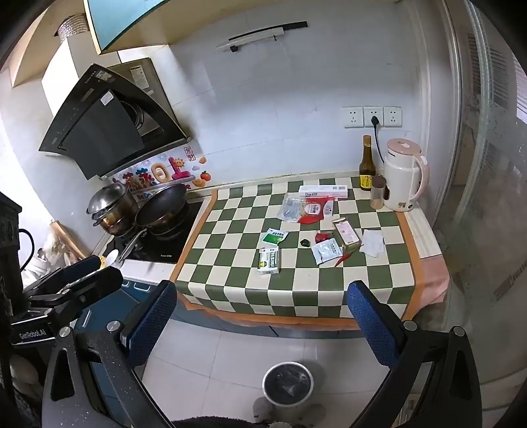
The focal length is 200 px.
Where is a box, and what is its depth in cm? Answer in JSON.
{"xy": [308, 191], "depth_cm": 83.1}
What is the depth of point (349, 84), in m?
0.577
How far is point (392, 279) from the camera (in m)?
0.489
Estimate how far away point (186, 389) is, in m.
0.981
